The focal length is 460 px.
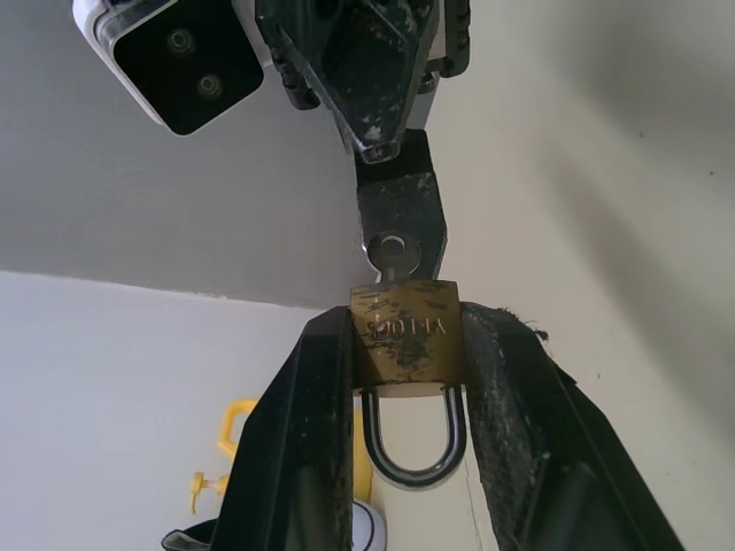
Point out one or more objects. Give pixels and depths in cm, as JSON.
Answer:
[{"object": "brass padlock", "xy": [405, 347], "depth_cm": 8.9}]

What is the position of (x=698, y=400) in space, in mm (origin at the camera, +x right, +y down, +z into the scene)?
(114, 43, 155)

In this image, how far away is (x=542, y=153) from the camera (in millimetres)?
275

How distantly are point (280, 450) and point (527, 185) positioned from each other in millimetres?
269

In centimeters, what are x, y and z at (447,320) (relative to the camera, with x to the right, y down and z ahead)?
(1.6, 0.9, 9.2)

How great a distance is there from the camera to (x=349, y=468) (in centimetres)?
6.7

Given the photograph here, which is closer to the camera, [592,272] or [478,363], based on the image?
[478,363]

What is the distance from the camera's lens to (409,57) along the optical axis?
0.083 metres

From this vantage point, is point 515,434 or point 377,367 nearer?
point 515,434

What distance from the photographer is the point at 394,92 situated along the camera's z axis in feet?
0.279

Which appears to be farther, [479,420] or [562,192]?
[562,192]

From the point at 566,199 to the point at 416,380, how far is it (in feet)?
0.648

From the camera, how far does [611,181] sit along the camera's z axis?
21.3 centimetres

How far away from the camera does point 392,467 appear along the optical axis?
0.096 m

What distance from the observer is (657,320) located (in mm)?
177

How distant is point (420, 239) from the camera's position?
116 millimetres

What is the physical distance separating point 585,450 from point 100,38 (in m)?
0.153
